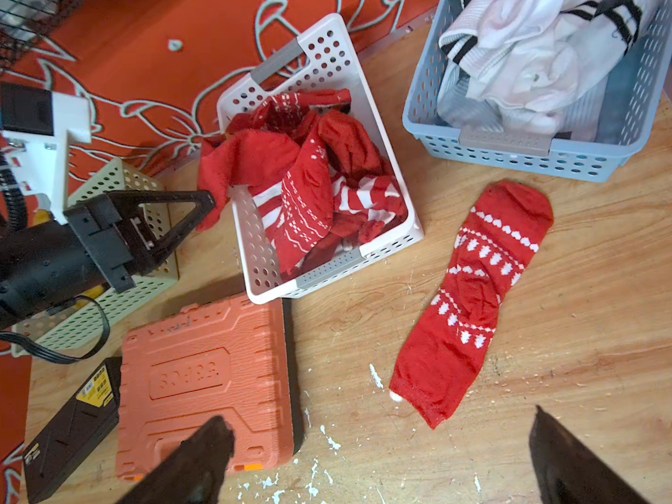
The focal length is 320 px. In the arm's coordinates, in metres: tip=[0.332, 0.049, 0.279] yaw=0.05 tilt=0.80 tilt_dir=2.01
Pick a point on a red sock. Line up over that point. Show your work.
Red sock: at (508, 223)
Spot straight below the gripper: (473, 371)
Offset right in the image ≈ 0.046 m
Offset up in the image ≈ 0.144 m
Image right, in the arm's axes = (cos(yaw), sin(yaw)) = (cos(0.05), sin(0.05)) = (0.999, 0.050)
Image up, in the arm's axes = (-sin(yaw), cos(yaw)) = (-0.050, 0.999)
Move = offset right × image right + offset up × image up = 0.046 × (0.999, 0.050) + 0.144 × (-0.050, 0.999) = (0.039, 0.146) m
Target = tip + move = (0.332, 0.049) + (0.039, 0.146) = (0.371, 0.195) m
Distance to move = √(0.039² + 0.146²) = 0.151 m
Lined up before moving (within 0.02 m)? 0.151 ≥ 0.02, so no
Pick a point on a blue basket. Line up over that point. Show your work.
Blue basket: at (499, 145)
Spot straight below the gripper: (473, 371)
Offset right in the image ≈ 0.044 m
Offset up in the image ≈ 0.190 m
Image right, in the arm's axes = (cos(yaw), sin(yaw)) = (cos(0.05), sin(0.05)) = (0.999, 0.050)
Image up, in the arm's axes = (-sin(yaw), cos(yaw)) = (-0.050, 0.999)
Move = offset right × image right + offset up × image up = 0.044 × (0.999, 0.050) + 0.190 × (-0.050, 0.999) = (0.034, 0.192) m
Target = tip + move = (0.332, 0.049) + (0.034, 0.192) = (0.366, 0.241) m
Distance to move = √(0.034² + 0.192²) = 0.195 m
Lined up before moving (within 0.02 m)? 0.195 ≥ 0.02, so no
